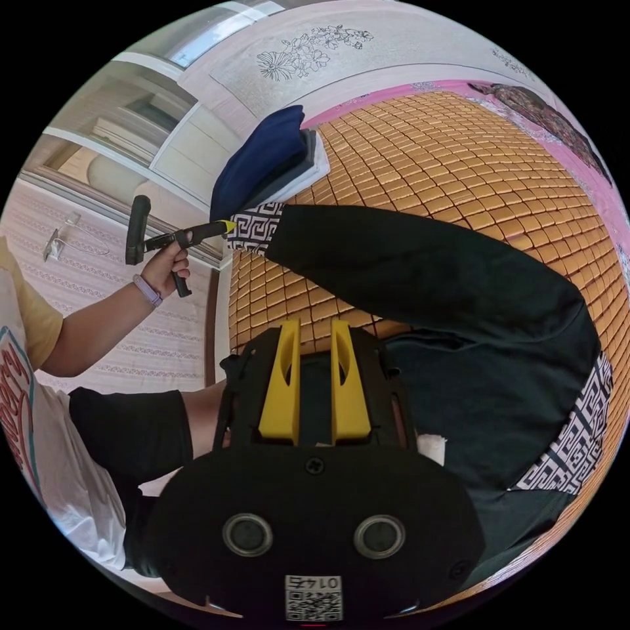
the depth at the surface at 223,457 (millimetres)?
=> ~44 millimetres
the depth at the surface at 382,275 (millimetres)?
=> ~221 millimetres
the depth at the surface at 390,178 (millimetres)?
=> ~242 millimetres
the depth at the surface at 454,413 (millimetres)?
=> ~149 millimetres
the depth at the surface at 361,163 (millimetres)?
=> ~280 millimetres
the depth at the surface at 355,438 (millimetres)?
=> ~57 millimetres
